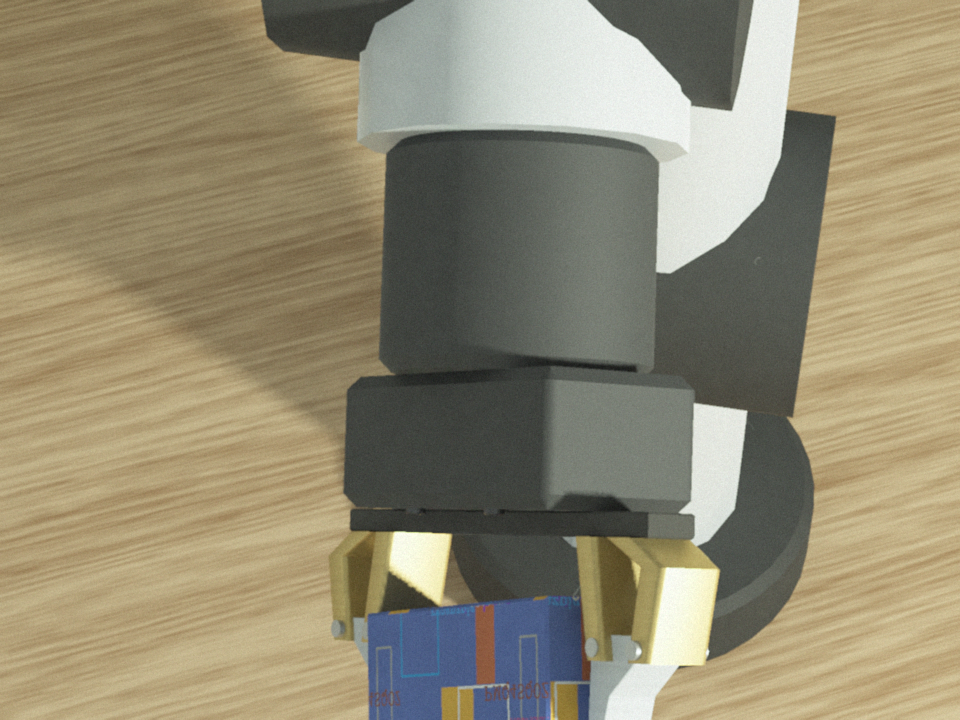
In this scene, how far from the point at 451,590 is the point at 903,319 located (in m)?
0.234

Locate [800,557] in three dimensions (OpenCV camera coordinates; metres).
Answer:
(0.122, 0.075, 1.133)

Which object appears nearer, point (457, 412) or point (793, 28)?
point (457, 412)

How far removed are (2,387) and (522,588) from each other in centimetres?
24.6

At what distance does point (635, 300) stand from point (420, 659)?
104 mm

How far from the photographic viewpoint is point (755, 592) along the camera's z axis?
1110 mm

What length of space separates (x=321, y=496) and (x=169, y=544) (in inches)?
2.48

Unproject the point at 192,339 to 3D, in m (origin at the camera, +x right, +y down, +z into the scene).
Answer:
(-0.118, -0.008, 1.231)

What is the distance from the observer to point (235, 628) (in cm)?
113.7

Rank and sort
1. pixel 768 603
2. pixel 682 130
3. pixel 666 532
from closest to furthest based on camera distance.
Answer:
pixel 666 532
pixel 682 130
pixel 768 603

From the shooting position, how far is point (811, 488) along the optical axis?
3.747 ft

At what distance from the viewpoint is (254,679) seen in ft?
3.680

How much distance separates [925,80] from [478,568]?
0.353 metres

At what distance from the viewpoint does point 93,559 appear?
1.157 meters

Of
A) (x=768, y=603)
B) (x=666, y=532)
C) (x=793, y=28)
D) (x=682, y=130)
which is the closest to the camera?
(x=666, y=532)

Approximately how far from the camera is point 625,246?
2.344ft

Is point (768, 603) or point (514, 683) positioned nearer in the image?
point (514, 683)

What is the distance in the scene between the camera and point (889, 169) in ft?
4.256

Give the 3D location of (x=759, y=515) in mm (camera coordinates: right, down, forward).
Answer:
(106, 59, 1130)

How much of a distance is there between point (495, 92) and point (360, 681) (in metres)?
0.463

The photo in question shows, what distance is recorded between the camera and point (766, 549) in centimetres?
112.0

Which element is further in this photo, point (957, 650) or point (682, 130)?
point (957, 650)

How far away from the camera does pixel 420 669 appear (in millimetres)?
737
